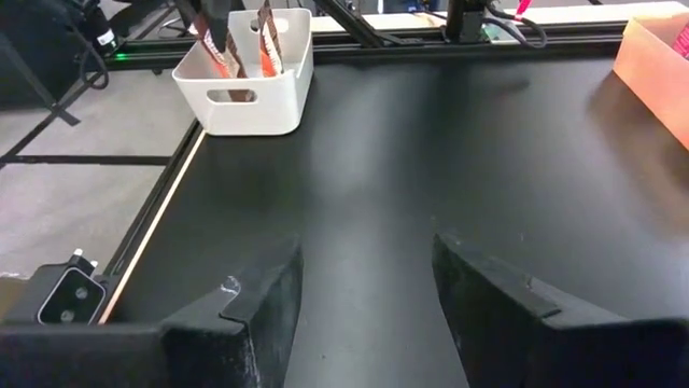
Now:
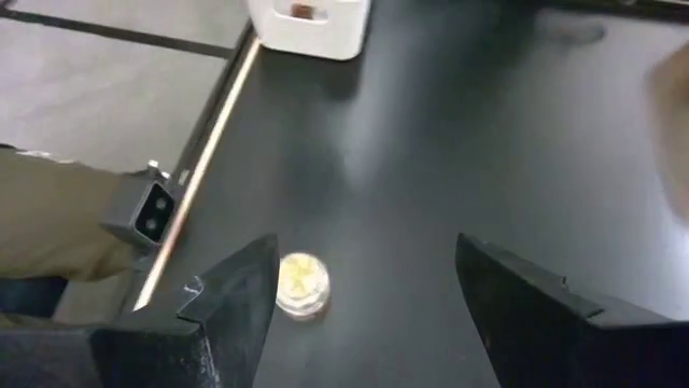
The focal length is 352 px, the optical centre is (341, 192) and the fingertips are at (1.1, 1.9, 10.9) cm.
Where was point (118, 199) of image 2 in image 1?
[28, 292]
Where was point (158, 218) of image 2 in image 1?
[77, 308]
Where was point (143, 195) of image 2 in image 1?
[57, 283]
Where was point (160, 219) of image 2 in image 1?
[81, 307]
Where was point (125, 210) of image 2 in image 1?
[32, 302]
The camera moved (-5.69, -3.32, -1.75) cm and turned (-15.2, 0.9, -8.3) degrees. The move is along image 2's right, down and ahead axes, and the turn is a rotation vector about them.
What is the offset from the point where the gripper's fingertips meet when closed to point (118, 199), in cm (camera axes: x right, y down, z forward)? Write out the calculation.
Match in image 1: (28, 292)
Lens distortion: small
Corrected for the turn = (28, 292) rotated by (15.2, -0.9, 8.3) degrees = (21, 151)
Disparity in x = 21 - 118 = -97 px
Pixels from centre = 21 - 341 = -320 px
Depth = (focal length × move right - pixels from centre × move ahead) / disparity = (352 × (-5.69) - (-320) × (-1.75)) / (-97) = (-2002.88 - 560) / (-97) = -2562.88 / (-97) = 26.4 cm
Right of the camera ≈ -16.9 cm
Down from the camera ≈ 0.6 cm
From the fingertips = (right, down, depth) - fingertips = (-16.9, 0.6, 26.4) - (1.1, 1.9, 10.9) = (-18.0, -1.3, 15.5) cm
Between the fingers? no
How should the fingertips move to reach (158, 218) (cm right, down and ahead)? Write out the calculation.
Match in image 1: (77, 308)
Lens distortion: small
Corrected for the turn = (77, 308) rotated by (15.2, -0.9, 8.3) degrees = (71, 174)
Disparity in x = 71 - 158 = -87 px
Pixels from centre = 71 - 341 = -270 px
Depth = (focal length × move right - pixels from centre × move ahead) / disparity = (352 × (-5.69) - (-270) × (-1.75)) / (-87) = (-2002.88 - 472.5) / (-87) = -2475.38 / (-87) = 28.5 cm
Right of the camera = (x - centre x) × depth / focal length = (158 - 341) × 28.5 / 352 = -14.8 cm
Down from the camera = (y - centre y) × depth / focal length = (218 - 192) × 28.5 / 352 = 2.1 cm
From the fingertips = (right, down, depth) - fingertips = (-14.8, 2.1, 28.5) - (1.1, 1.9, 10.9) = (-15.9, 0.2, 17.6) cm
Between the fingers? no
